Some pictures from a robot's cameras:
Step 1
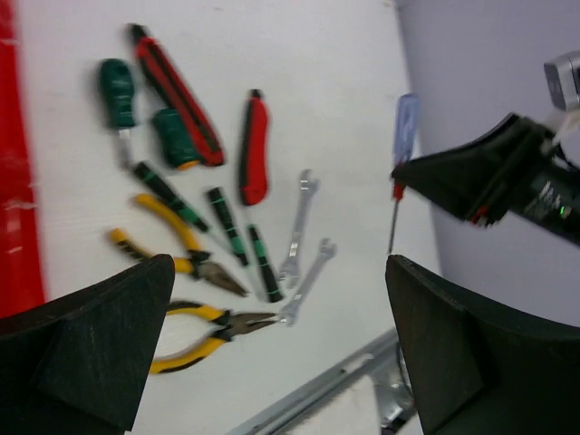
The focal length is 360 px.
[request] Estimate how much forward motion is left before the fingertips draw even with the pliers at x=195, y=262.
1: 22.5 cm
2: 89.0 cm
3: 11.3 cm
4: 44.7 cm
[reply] 3: 11.3 cm
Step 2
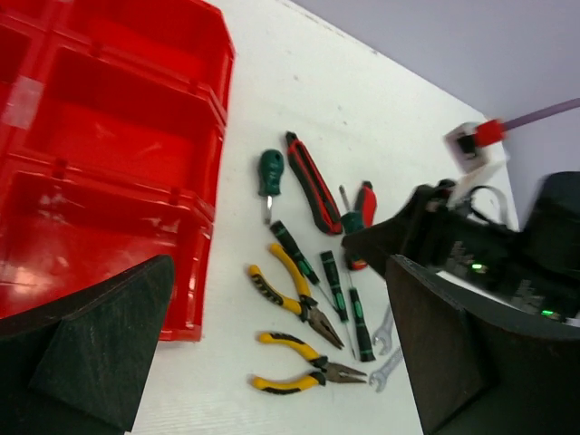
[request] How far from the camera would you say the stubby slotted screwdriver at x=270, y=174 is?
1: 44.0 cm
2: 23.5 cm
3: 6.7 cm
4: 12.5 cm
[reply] 1: 44.0 cm
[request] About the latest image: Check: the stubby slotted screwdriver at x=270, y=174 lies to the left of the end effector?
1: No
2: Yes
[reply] 2: Yes
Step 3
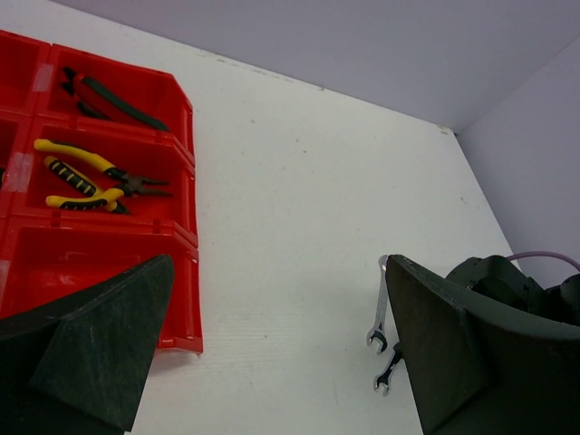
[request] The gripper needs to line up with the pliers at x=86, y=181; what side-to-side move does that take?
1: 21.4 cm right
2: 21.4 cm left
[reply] 2: 21.4 cm left
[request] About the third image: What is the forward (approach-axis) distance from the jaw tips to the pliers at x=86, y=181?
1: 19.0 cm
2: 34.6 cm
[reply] 1: 19.0 cm
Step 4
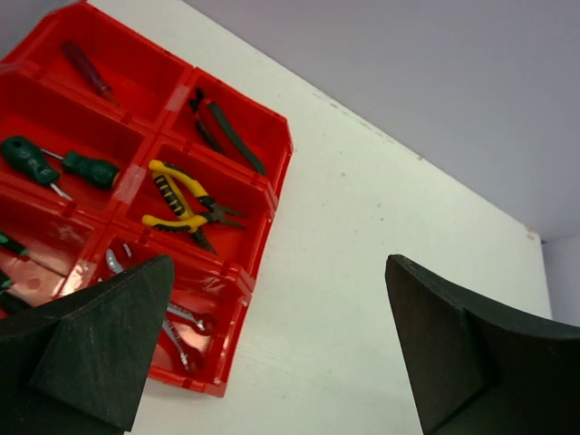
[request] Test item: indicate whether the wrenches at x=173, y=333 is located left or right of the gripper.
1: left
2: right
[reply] 1: left
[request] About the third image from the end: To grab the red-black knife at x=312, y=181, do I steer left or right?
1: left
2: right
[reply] 2: right
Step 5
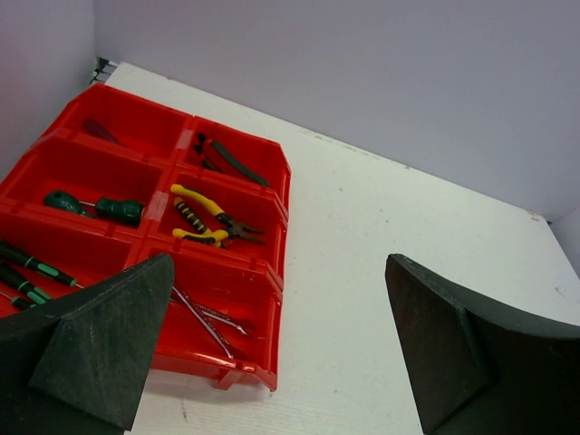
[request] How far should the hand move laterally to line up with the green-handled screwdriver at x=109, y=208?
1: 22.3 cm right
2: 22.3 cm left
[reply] 2: 22.3 cm left
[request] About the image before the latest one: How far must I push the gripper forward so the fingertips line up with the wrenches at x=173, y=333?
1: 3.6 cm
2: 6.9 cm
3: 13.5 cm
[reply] 2: 6.9 cm
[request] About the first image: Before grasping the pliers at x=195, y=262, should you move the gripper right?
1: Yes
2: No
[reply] 2: No
